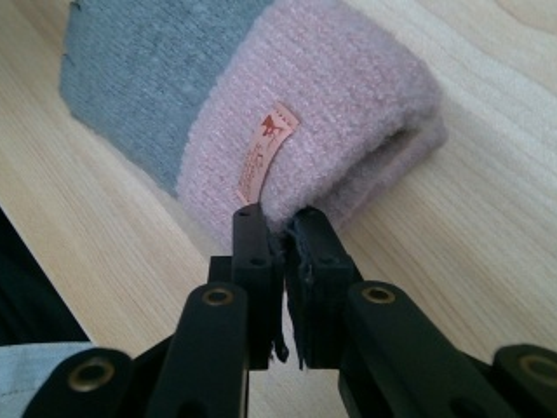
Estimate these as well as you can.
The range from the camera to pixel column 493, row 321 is 14.2 cm.
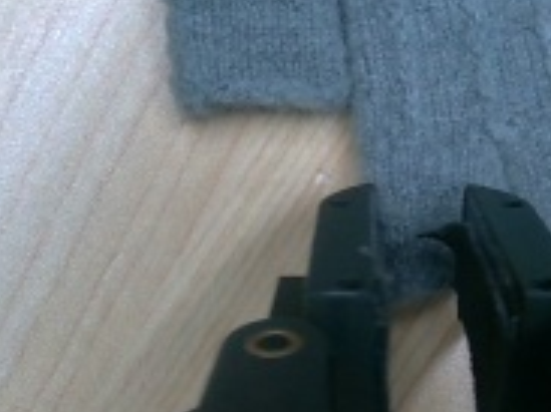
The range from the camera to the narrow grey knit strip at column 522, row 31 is 11.0 cm.
